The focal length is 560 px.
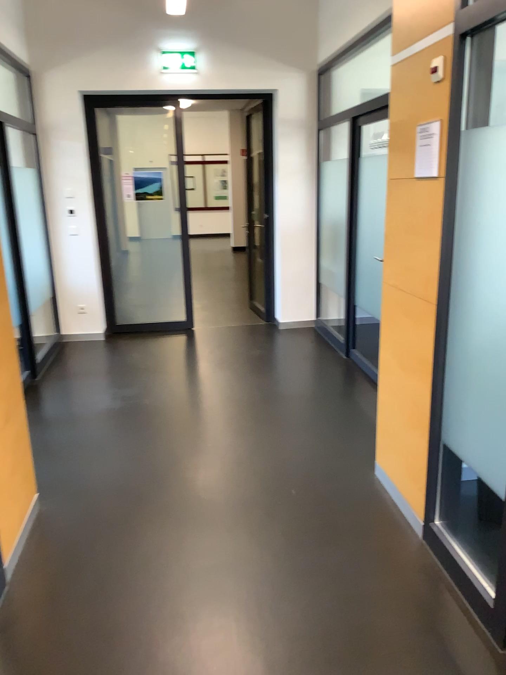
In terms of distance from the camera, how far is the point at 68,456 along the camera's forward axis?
338 cm

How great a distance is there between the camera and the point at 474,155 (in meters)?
2.06

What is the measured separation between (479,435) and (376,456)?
69 cm

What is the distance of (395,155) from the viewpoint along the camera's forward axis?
2.29 meters

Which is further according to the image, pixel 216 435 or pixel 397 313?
pixel 216 435

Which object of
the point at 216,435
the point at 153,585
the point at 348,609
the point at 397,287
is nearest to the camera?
the point at 348,609

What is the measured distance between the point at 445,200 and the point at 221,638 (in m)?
1.80

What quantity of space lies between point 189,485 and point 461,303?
1.71 meters

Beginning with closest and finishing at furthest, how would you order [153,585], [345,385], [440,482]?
[153,585] → [440,482] → [345,385]

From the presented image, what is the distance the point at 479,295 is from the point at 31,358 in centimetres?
220

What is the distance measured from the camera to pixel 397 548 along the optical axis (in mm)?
2461

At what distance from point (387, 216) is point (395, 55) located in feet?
2.02

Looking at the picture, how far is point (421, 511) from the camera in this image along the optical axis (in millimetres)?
2557

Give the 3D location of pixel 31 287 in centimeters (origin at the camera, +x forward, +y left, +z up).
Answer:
(456, 179, 35)

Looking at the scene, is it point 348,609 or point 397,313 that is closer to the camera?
point 348,609

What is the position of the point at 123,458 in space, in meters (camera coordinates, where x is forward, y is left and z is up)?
(3.33, 0.76, -0.76)

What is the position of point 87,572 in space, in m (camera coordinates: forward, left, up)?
(2.37, 0.70, -1.02)

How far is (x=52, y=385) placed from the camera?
14.9 ft

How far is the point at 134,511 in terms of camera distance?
2787 millimetres

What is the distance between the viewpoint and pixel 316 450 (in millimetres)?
3379

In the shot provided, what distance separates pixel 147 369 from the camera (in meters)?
4.82

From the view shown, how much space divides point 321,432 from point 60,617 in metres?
1.95
